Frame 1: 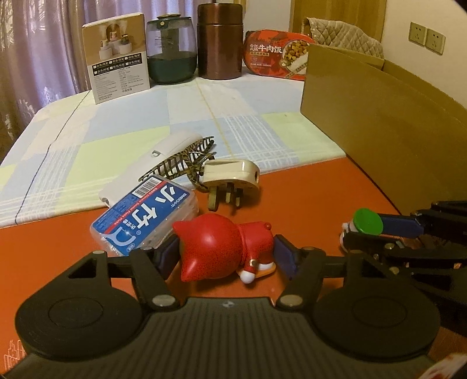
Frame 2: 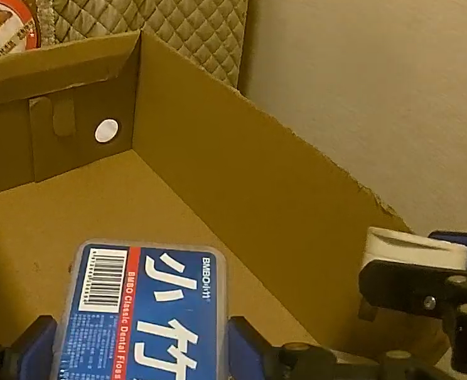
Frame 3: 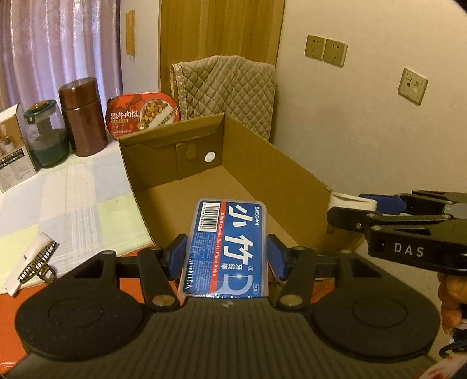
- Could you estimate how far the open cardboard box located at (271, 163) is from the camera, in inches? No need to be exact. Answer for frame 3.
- 14 inches.
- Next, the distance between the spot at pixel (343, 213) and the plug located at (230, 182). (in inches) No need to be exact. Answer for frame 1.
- 5 inches.
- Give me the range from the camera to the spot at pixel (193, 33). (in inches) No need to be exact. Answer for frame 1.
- 16 inches.
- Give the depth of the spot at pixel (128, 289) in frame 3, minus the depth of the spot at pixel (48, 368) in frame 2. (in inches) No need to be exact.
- 6 inches.
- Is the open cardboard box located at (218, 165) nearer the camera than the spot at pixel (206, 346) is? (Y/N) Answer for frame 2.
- N.
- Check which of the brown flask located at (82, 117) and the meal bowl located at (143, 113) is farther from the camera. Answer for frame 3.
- The meal bowl.
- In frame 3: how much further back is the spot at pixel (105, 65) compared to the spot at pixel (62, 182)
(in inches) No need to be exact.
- 26 inches.
